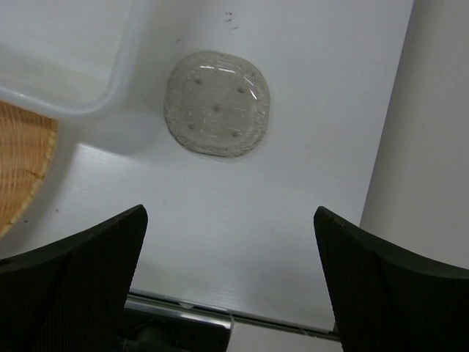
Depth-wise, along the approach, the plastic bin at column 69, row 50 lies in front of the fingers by 268 mm.
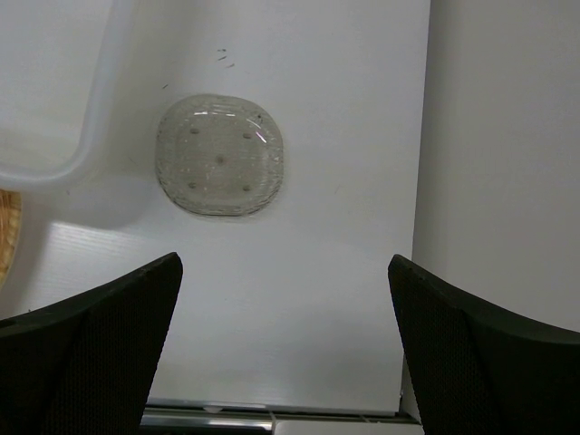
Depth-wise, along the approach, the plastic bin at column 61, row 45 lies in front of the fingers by 300 mm.
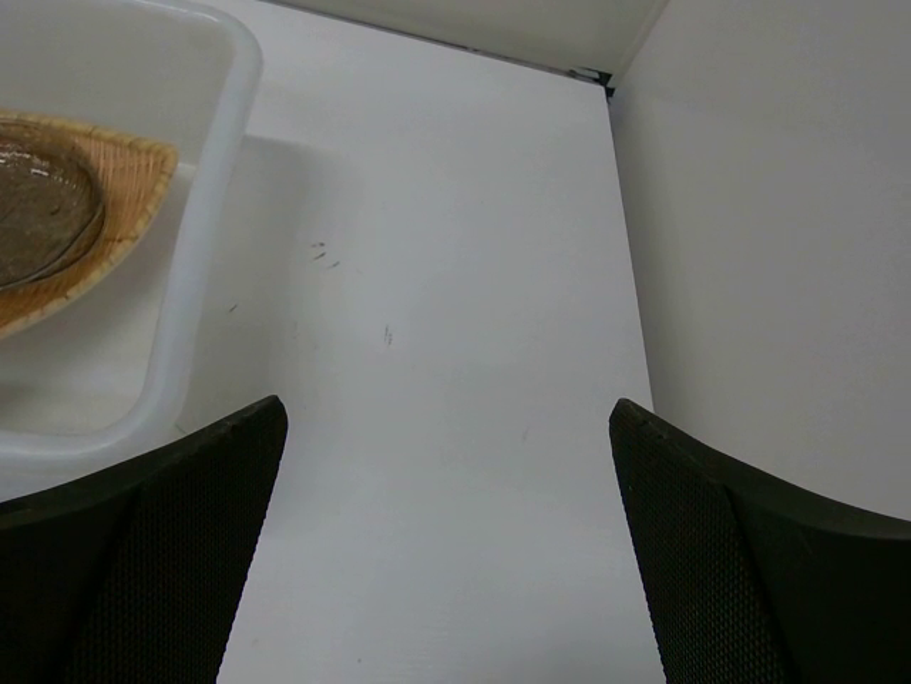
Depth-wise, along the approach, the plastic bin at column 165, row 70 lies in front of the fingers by 323 mm.
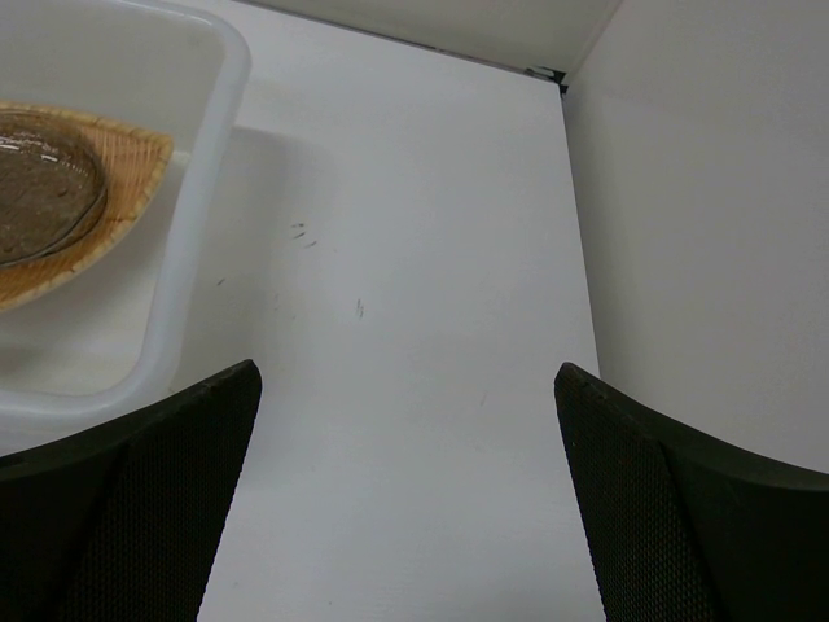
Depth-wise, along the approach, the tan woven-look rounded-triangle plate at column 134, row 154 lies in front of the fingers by 268 mm.
